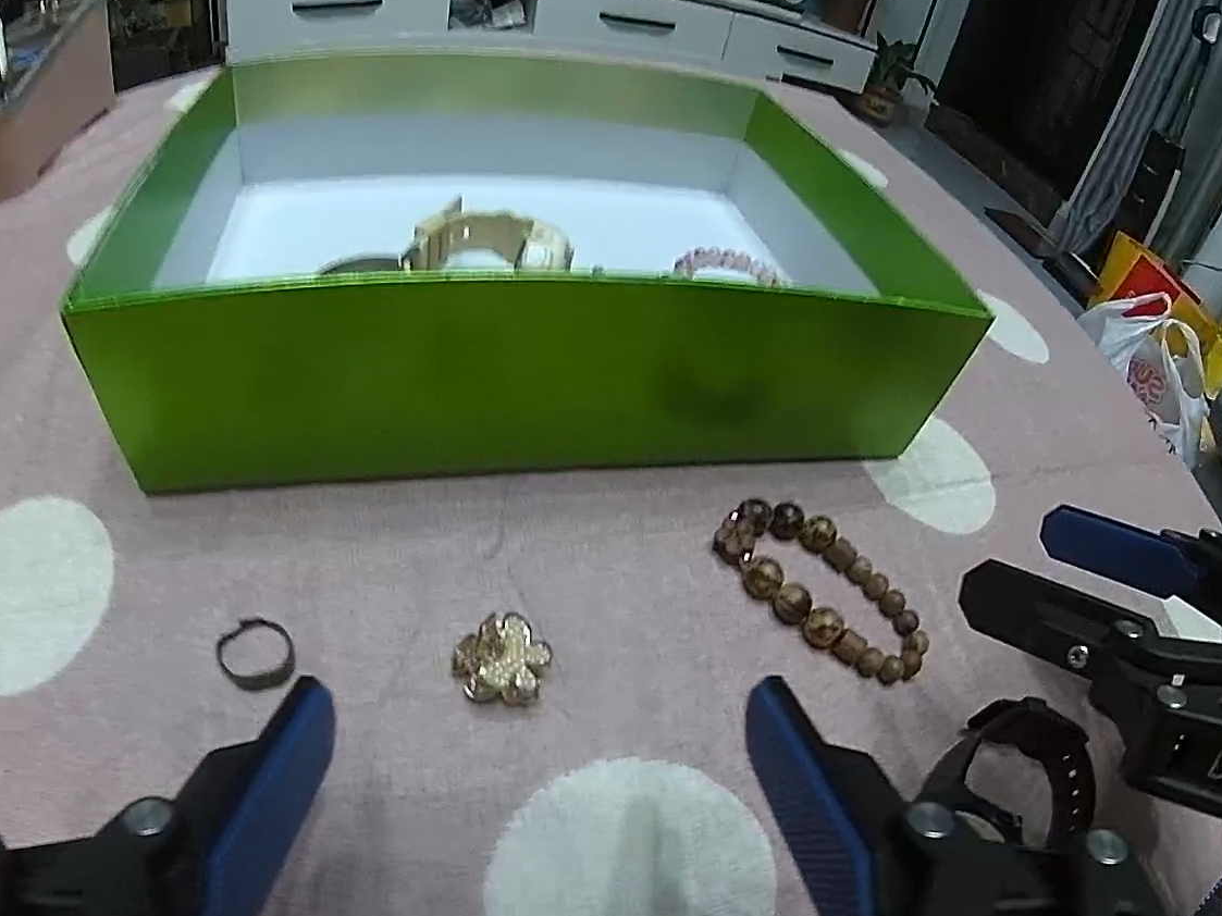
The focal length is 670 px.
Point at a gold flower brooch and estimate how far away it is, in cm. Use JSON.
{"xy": [502, 658], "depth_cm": 15.7}
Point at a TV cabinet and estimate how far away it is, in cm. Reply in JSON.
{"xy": [538, 15], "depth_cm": 146.5}
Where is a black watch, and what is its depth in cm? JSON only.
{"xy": [1025, 777], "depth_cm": 16.1}
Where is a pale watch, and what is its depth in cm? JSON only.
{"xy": [489, 243], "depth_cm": 24.9}
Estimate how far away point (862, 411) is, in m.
0.208
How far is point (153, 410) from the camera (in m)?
0.156
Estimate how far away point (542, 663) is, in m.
0.160
